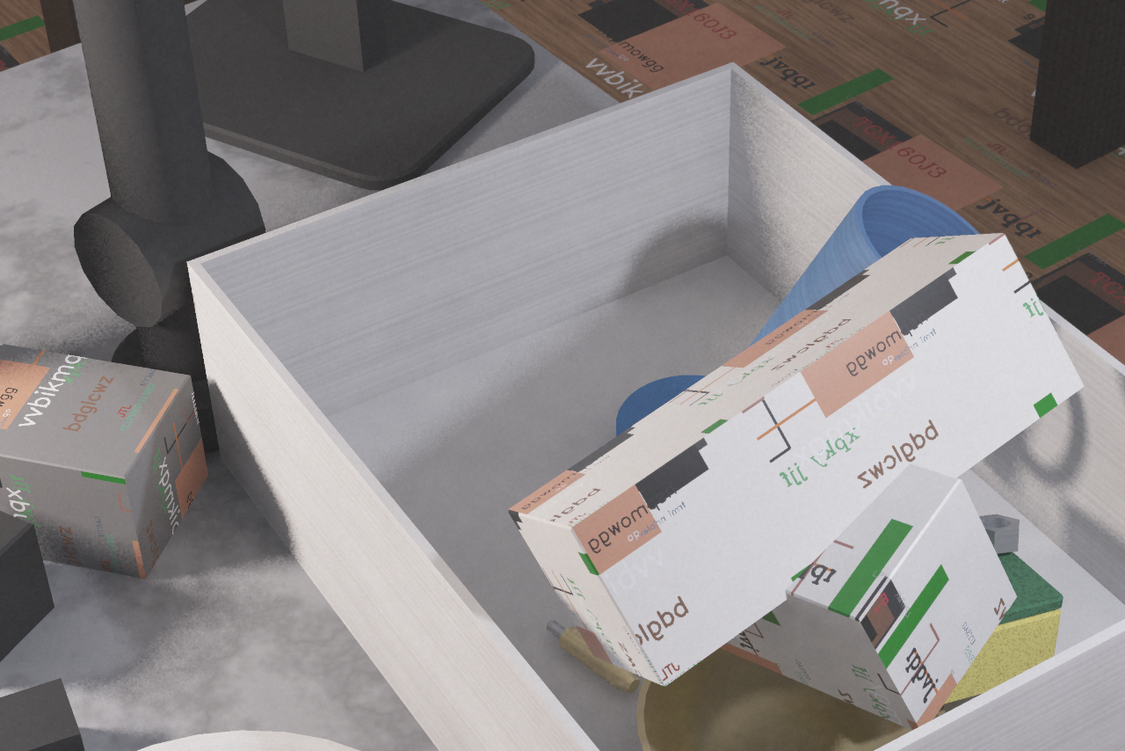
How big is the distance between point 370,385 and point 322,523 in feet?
0.486

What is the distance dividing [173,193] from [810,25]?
181.0 cm

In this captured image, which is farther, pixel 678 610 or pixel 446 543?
pixel 446 543

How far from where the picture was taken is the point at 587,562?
2.604 feet

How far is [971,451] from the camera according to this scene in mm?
841

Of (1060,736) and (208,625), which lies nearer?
(1060,736)

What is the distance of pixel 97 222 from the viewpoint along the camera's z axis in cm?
101.7

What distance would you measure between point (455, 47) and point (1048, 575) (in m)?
0.532

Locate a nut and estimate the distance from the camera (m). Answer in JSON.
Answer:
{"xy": [1002, 532], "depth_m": 0.915}

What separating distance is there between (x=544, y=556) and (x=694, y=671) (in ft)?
0.434

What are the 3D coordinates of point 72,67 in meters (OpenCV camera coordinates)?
(-0.300, -0.189, 1.364)

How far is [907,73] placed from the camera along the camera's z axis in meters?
2.629

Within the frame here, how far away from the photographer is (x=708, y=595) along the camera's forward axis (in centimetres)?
80.6

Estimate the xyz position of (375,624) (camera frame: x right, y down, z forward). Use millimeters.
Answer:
(-80, 107, 954)

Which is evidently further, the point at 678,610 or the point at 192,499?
the point at 192,499

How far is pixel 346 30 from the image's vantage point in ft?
4.323

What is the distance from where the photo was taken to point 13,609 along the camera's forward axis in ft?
3.219

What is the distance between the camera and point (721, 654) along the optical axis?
953 millimetres
